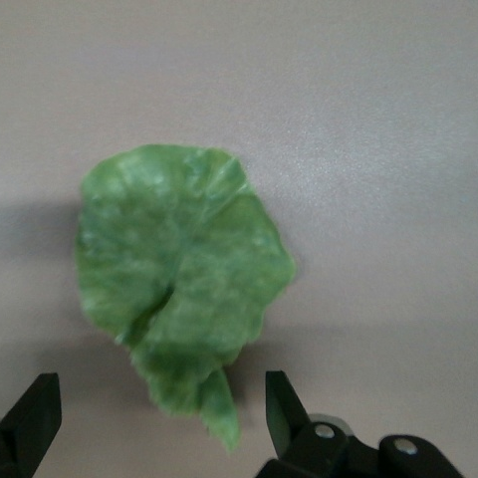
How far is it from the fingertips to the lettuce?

It measures 43 mm.

